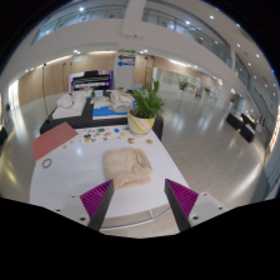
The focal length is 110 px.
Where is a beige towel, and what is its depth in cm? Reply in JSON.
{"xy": [126, 168], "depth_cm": 47.3}
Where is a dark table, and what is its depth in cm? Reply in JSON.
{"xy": [78, 123], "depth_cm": 81.9}
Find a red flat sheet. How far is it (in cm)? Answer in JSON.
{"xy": [53, 143], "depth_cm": 54.2}
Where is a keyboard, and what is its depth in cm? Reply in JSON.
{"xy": [90, 80], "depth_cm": 302.5}
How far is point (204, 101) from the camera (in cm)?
560.8
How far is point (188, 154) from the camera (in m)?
1.924
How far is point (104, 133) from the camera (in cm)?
71.3
